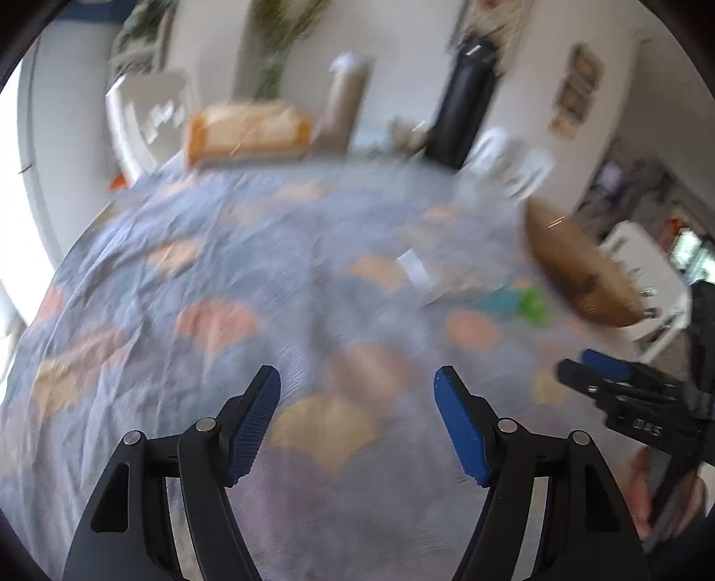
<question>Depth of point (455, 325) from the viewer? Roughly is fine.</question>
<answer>8 in.</answer>
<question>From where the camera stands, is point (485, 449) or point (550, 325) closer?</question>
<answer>Point (485, 449).</answer>
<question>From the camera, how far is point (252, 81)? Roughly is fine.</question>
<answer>25 in.</answer>
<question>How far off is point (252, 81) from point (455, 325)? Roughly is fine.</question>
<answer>36 in.</answer>
